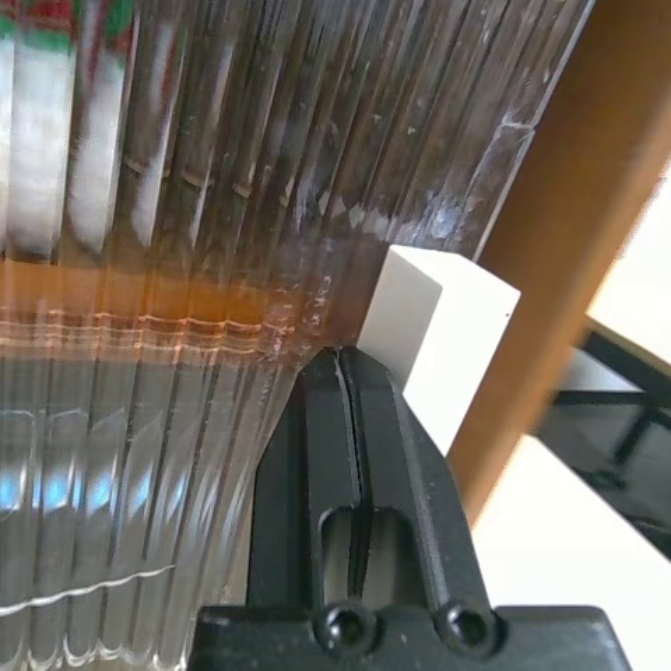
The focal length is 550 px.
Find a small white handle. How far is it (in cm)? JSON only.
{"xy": [434, 337], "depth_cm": 9.3}
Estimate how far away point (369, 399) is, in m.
0.101
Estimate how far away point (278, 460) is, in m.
0.071
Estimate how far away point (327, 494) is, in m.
0.068
